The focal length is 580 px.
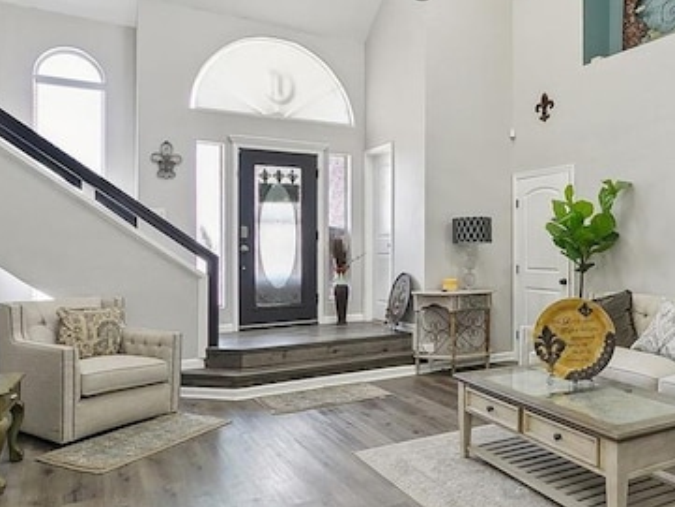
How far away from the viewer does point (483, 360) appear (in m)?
5.83

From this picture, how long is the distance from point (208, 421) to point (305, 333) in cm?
205

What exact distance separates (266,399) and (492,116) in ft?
12.7

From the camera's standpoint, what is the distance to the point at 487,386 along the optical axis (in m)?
3.09

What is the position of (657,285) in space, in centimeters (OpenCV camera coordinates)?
(273, 27, 451)

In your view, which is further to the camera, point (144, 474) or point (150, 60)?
point (150, 60)

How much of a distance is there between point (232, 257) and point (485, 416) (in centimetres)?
439

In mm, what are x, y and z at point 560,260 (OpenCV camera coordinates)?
(2276, 76, 5575)

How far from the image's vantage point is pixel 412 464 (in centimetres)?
331

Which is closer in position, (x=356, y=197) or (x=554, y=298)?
(x=554, y=298)

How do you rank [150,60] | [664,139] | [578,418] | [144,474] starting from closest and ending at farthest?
1. [578,418]
2. [144,474]
3. [664,139]
4. [150,60]

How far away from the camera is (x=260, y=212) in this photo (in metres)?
7.06

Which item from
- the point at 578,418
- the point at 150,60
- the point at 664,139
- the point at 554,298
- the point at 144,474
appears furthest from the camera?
the point at 150,60

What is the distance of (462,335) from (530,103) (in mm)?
2627

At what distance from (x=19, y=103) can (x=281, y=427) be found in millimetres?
4717

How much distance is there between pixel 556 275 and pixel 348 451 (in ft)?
10.3

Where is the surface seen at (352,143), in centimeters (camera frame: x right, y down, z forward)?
(24, -140, 743)

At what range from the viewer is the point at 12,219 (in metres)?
5.03

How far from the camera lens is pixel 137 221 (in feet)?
20.8

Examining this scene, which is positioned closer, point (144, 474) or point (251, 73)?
point (144, 474)

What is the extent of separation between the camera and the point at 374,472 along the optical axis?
10.6 ft

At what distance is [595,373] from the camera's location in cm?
288

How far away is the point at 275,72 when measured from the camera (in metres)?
7.27
